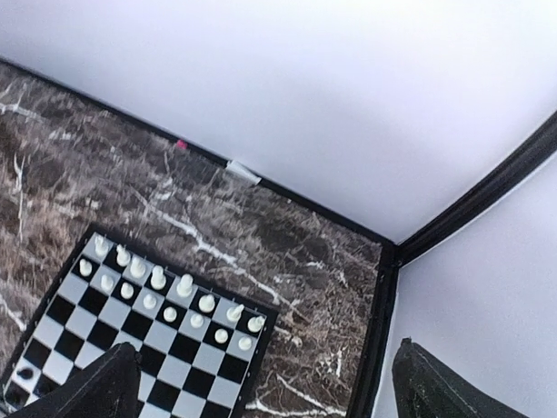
(1) Pixel x=37, y=307 — depth? A rough figure will do. Answer in a sentence.
Solution: Relative to the camera, pixel x=37, y=307 sits at a depth of 11 inches.
(2) Pixel x=162, y=54 — depth? A rough figure will do. Answer in a sentence.
Solution: Relative to the camera, pixel x=162, y=54 sits at a depth of 16 inches.
(3) Pixel x=269, y=304 — depth? A rough figure will do. Answer in a sentence.
Solution: Relative to the camera, pixel x=269, y=304 sits at a depth of 16 inches.
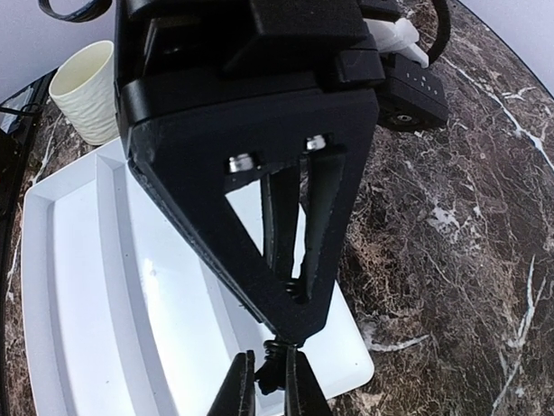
(4) Pixel x=285, y=161 — depth? A rough figure will do. Answer in a sentence.
Solution: Relative to the camera, pixel x=285, y=161 sits at a depth of 3 inches.
(5) Pixel x=503, y=4 — depth? A rough figure will do. Answer in a sentence.
Solution: Relative to the camera, pixel x=503, y=4 sits at a depth of 12 inches.
(6) Pixel x=352, y=282 — depth? A rough figure will do. Answer in a sentence.
Solution: Relative to the camera, pixel x=352, y=282 sits at a depth of 9 inches.
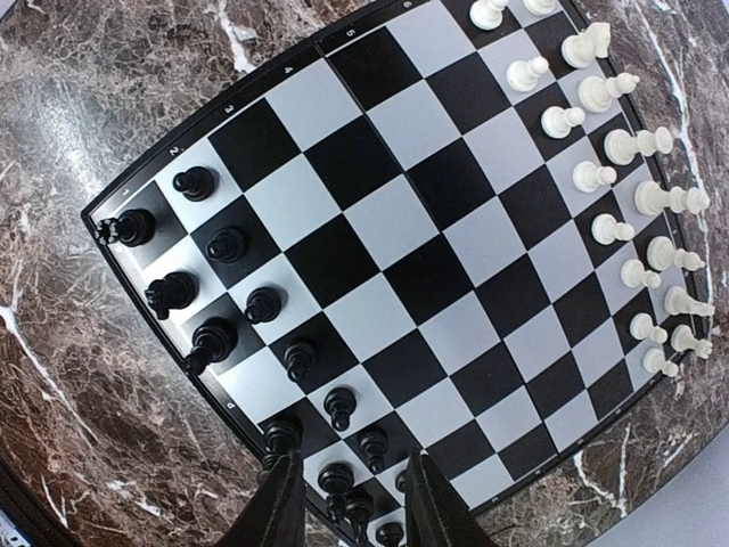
(7) Pixel x=66, y=429 — depth? A rough figure will do. Answer in a sentence.
Solution: Relative to the camera, pixel x=66, y=429 sits at a depth of 8 inches.
(8) Pixel x=355, y=135 — depth? A rough figure will do. Answer in a sentence.
Solution: Relative to the camera, pixel x=355, y=135 sits at a depth of 6 inches.
(9) Pixel x=82, y=137 — depth? A rough figure will do. Answer in a sentence.
Solution: Relative to the camera, pixel x=82, y=137 sits at a depth of 7 inches.
